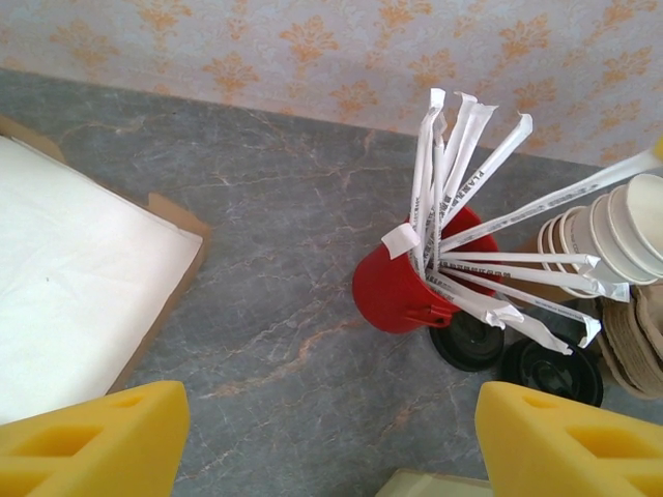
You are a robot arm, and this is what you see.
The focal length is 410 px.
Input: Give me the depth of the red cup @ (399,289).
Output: 34.2cm, roughly.
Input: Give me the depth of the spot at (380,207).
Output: 47.8cm, roughly.
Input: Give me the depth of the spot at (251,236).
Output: 41.3cm, roughly.
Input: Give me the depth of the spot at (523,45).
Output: 42.9cm, roughly.
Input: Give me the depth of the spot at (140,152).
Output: 41.1cm, roughly.
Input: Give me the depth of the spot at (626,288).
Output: 26.5cm, roughly.
